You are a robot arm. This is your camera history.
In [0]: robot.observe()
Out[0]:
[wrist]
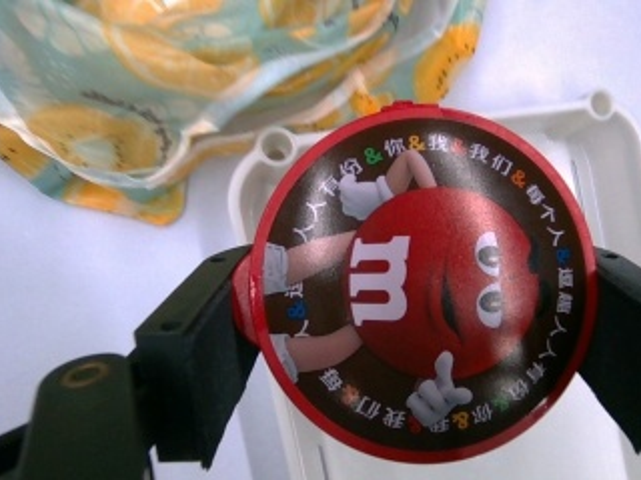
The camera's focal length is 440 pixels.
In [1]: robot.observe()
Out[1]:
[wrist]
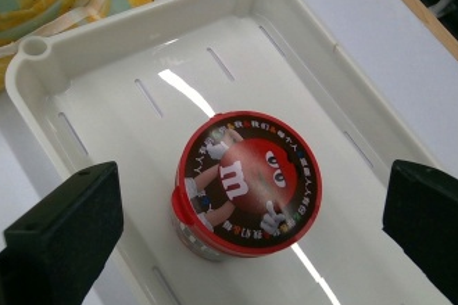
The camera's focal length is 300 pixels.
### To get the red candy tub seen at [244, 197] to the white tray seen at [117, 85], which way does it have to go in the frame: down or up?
up

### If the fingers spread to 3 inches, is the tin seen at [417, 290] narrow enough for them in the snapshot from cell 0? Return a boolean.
true

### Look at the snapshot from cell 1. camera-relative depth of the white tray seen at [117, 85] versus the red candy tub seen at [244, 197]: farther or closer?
farther

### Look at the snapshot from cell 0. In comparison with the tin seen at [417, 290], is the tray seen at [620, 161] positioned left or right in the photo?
right

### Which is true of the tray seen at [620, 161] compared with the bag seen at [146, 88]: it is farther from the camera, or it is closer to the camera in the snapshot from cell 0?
farther

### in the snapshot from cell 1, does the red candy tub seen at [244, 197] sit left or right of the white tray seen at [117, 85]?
right

